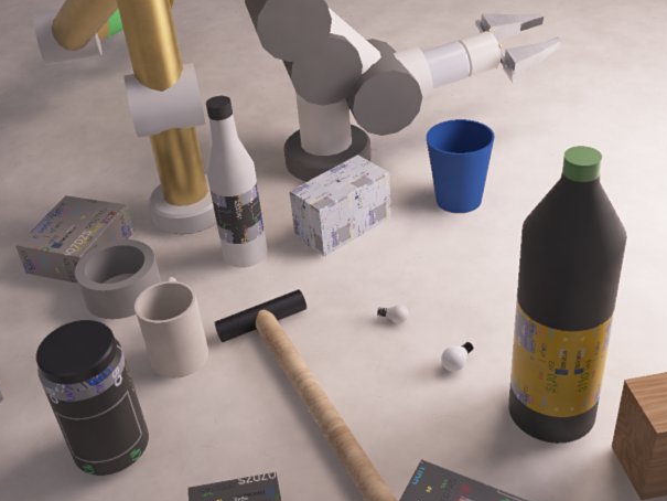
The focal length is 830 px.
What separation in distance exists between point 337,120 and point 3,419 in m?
0.599

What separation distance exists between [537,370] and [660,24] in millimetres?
1029

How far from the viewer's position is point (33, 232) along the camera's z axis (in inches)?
43.50

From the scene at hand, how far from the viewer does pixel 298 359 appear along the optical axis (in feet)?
3.019

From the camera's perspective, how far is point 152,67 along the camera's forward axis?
1.023m

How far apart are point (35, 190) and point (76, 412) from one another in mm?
599

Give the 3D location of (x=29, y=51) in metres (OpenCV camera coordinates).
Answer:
(-0.636, -0.416, 1.699)

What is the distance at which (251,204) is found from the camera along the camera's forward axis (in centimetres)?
104.0

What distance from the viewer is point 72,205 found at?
3.765ft

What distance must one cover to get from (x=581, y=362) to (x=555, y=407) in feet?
0.211

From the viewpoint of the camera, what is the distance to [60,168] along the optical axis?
52.09 inches

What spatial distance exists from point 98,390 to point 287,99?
791mm

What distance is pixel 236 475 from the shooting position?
83.6cm

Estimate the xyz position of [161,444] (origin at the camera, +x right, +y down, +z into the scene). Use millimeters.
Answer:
(-181, 204, 873)

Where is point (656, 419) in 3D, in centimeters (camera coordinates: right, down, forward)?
(28.1, 14.7, 73.3)

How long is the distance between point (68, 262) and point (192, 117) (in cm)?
24.7

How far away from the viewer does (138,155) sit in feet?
4.384

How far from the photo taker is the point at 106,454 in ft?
2.692
